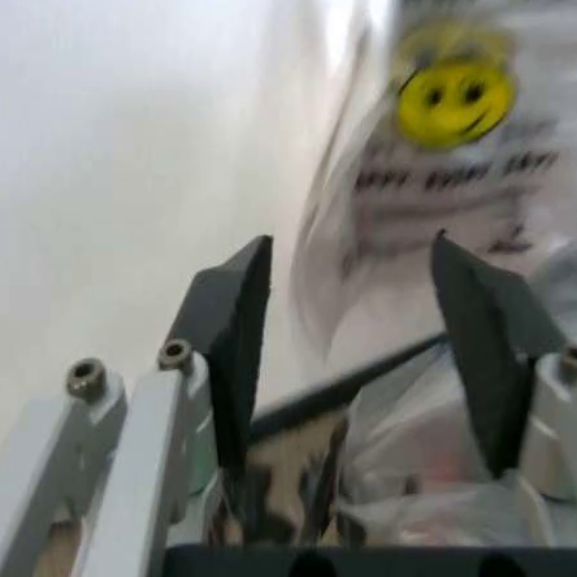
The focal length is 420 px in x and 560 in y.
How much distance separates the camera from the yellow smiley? 36.7 cm.
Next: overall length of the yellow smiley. 10.3 cm.
